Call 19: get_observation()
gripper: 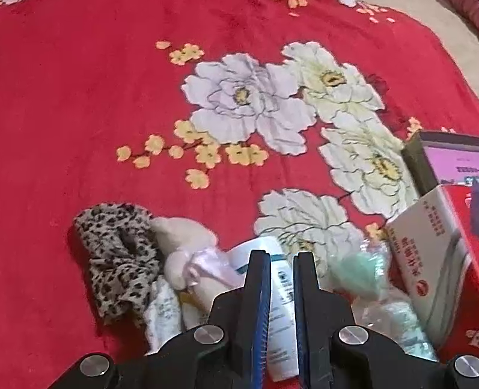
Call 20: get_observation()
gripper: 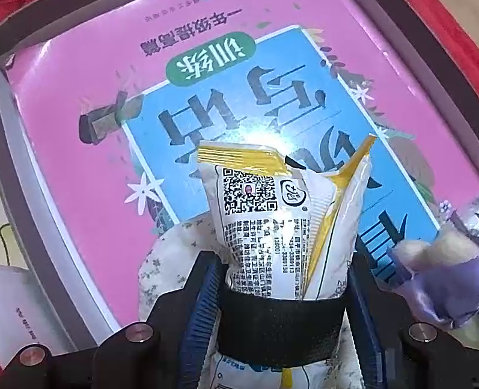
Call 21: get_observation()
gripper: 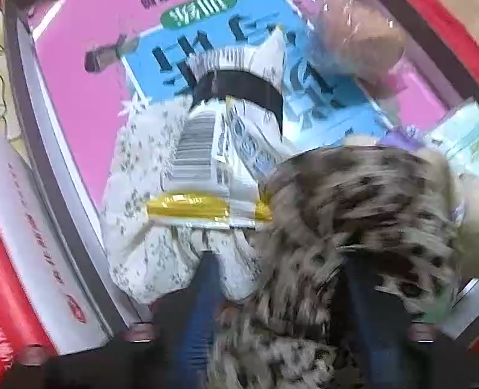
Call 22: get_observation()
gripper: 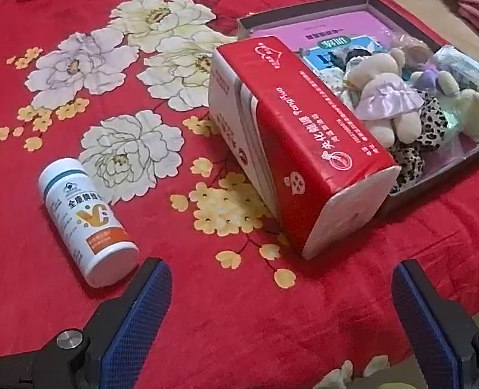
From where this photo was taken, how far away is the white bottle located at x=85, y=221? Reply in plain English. Roughly 26.8 cm.
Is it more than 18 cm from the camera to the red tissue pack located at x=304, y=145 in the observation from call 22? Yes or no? Yes
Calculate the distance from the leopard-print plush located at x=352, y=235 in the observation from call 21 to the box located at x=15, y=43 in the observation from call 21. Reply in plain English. Estimated: 20.7 cm.
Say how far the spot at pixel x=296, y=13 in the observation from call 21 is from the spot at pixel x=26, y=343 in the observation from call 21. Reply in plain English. Roughly 22.7 cm.
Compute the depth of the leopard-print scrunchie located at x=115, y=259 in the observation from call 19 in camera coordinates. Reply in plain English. It's about 25.2 cm away.
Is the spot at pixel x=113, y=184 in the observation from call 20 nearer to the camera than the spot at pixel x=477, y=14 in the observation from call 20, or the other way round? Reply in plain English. Going with the spot at pixel x=113, y=184 in the observation from call 20.
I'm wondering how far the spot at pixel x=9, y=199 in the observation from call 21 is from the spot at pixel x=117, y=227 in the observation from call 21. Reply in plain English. Close to 4.8 cm.
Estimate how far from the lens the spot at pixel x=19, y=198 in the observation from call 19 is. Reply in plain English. 28.4 cm, roughly.
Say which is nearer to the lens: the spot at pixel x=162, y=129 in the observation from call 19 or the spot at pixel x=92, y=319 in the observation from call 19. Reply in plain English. The spot at pixel x=92, y=319 in the observation from call 19 is closer to the camera.
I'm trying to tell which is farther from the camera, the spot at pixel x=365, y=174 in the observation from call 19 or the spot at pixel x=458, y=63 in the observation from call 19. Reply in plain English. The farther one is the spot at pixel x=458, y=63 in the observation from call 19.
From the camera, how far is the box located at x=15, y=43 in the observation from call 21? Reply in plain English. Roughly 17.7 cm.
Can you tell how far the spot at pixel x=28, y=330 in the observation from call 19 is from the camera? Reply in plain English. Estimated at 23.0 cm.
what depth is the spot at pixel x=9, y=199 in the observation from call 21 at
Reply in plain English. Its depth is about 10.8 cm.
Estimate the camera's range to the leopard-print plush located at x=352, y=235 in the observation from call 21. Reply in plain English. About 10.1 cm from the camera.
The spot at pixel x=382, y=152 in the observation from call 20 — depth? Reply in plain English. Estimated at 18.6 cm.
